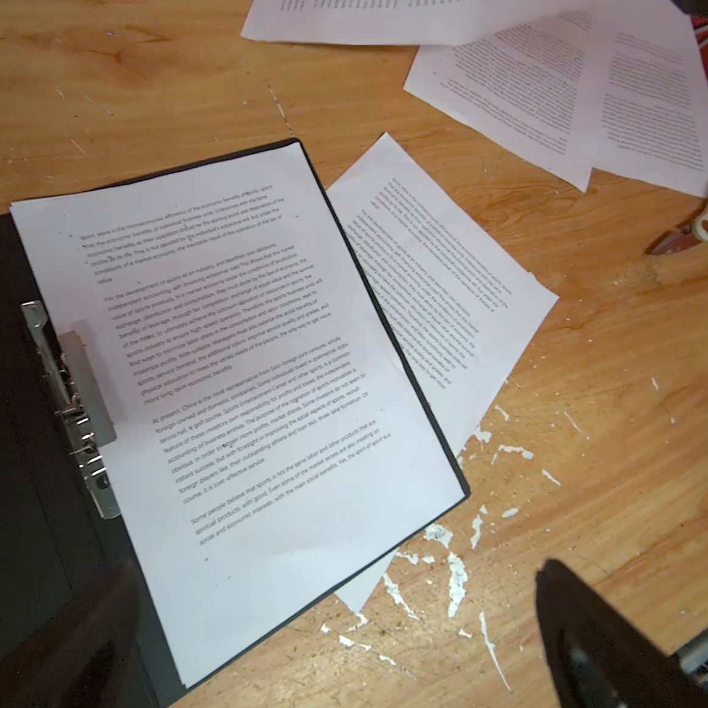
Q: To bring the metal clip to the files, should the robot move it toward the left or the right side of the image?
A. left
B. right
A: B
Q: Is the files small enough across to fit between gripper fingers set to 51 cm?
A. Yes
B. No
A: A
